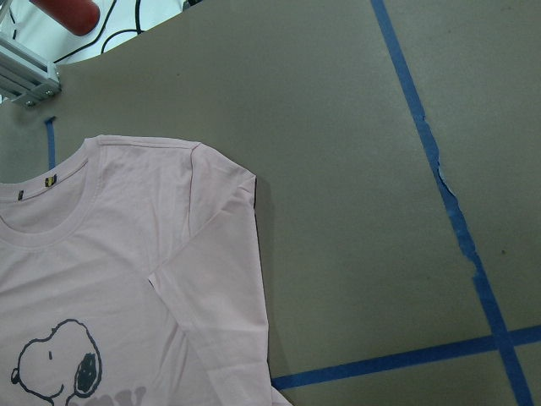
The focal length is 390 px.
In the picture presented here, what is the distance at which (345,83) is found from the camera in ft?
1.173

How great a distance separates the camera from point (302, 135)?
36.1cm

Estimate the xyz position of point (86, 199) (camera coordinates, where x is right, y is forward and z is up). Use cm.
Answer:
(-20.6, 43.7, 0.3)

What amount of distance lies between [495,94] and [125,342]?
39.3 cm

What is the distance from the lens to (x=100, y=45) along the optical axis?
64.0 centimetres

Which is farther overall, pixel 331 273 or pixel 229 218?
pixel 229 218

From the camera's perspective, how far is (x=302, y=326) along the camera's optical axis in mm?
321

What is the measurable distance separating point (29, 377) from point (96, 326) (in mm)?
100

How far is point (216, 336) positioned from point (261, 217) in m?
0.111

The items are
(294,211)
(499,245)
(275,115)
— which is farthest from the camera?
(275,115)

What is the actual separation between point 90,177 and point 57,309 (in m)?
0.146

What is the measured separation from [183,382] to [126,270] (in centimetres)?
12.4

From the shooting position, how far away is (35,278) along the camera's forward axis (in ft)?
1.429

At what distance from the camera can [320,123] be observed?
1.172ft

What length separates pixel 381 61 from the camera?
13.76 inches

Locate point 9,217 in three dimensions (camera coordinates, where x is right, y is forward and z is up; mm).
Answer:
(-319, 474, -20)

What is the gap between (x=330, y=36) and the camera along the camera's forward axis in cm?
37.4

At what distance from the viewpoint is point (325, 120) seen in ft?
1.169

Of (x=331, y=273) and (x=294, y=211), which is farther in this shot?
(x=294, y=211)

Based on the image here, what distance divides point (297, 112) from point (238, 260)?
0.148m

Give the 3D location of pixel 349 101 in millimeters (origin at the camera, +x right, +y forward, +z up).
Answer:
(70, 352, 90)

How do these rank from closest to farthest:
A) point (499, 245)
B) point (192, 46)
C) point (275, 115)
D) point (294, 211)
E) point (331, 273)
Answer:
point (499, 245), point (331, 273), point (294, 211), point (275, 115), point (192, 46)

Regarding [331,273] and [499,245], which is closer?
[499,245]
